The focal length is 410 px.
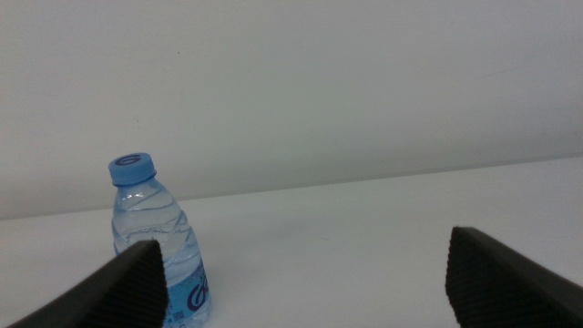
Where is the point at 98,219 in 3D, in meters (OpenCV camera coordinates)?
(-0.267, 0.076, 0.593)

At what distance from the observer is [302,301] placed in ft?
1.279

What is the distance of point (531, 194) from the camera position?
0.530m

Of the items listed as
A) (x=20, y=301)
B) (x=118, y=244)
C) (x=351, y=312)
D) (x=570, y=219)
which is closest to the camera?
(x=118, y=244)

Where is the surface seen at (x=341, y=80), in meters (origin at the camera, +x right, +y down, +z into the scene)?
(0.084, -0.128, 0.613)

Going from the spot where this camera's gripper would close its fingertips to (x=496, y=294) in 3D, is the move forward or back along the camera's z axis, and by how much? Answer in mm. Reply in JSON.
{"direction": "back", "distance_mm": 27}

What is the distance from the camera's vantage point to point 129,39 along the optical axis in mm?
575

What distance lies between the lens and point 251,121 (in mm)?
632

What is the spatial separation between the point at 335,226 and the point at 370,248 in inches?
2.42

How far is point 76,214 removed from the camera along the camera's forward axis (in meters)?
0.611

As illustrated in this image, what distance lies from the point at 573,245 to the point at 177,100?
52.7cm

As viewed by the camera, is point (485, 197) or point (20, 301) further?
point (485, 197)

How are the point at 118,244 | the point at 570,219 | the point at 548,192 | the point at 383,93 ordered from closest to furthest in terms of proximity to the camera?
the point at 118,244
the point at 570,219
the point at 548,192
the point at 383,93

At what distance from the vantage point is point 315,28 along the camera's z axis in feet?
1.904

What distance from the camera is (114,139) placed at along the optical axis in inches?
24.85

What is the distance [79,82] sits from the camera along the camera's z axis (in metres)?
0.595

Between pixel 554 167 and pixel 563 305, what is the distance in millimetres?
612

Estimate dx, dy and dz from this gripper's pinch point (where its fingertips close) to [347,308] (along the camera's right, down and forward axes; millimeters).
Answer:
(50, 98, 257)

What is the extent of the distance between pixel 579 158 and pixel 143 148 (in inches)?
25.85

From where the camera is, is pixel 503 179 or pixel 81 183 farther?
pixel 81 183

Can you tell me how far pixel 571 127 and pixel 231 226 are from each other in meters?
0.562

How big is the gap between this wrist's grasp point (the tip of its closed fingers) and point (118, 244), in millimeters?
255

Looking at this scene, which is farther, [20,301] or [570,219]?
[570,219]

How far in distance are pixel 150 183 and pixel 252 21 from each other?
0.327 m

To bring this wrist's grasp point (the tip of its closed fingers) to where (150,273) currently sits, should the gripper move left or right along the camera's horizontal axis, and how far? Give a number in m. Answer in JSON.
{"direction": "left", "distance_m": 0.044}

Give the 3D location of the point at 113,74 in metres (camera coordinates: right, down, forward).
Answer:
(-0.246, -0.132, 0.592)

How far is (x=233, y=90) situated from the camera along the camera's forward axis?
61.1cm
